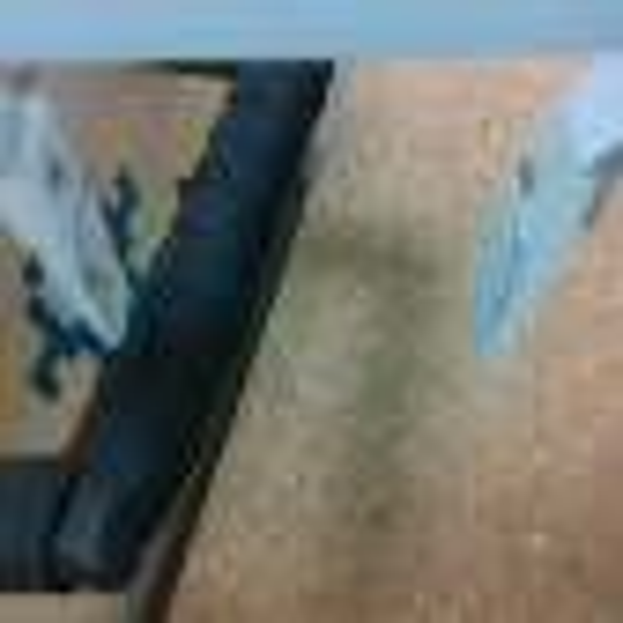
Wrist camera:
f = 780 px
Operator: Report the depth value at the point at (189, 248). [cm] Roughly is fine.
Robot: 21
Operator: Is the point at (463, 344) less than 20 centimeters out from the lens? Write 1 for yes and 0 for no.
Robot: 0
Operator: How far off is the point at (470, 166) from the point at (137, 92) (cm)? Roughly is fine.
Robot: 18
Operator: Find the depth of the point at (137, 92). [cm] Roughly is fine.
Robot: 29
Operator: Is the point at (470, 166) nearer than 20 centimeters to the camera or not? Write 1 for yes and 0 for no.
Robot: 0
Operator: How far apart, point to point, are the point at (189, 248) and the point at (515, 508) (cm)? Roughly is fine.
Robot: 17
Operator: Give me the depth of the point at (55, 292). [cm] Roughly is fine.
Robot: 26
